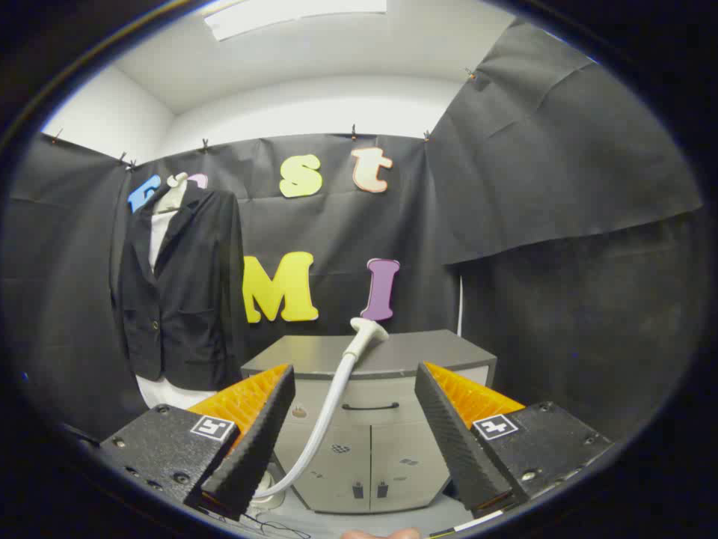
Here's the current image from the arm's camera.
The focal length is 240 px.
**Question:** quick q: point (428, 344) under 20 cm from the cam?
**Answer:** no

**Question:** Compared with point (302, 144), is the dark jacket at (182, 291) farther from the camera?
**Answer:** no

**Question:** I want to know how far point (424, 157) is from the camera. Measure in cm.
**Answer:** 104.3 cm

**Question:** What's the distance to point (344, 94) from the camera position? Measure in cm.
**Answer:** 119.4 cm

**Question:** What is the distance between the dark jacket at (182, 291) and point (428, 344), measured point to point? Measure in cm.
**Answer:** 65.0 cm

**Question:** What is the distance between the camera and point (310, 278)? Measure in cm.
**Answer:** 99.7 cm

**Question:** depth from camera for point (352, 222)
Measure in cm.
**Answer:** 101.7 cm

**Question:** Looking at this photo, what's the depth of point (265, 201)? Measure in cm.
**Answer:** 98.7 cm

